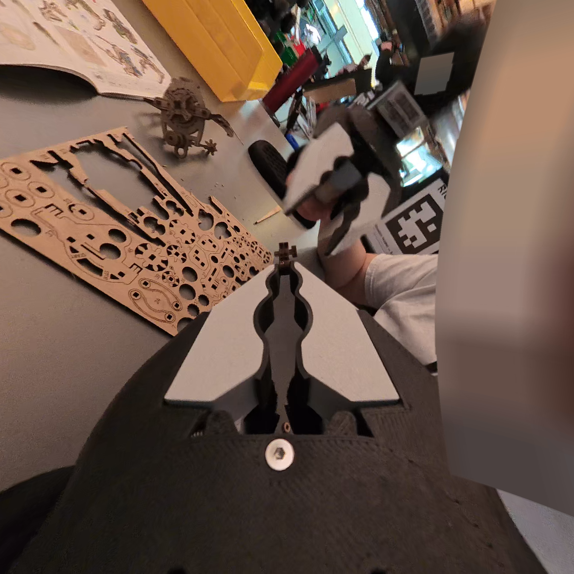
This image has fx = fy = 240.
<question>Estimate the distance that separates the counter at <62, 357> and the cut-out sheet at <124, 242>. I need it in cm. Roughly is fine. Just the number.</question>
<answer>8</answer>
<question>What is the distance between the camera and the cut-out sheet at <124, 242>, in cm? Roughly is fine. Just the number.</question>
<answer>16</answer>
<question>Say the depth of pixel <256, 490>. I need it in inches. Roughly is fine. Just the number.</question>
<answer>2</answer>
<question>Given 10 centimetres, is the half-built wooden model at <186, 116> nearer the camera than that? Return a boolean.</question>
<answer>False</answer>
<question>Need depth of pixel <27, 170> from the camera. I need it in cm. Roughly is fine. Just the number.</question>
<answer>13</answer>
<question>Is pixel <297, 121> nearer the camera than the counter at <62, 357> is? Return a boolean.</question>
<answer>False</answer>
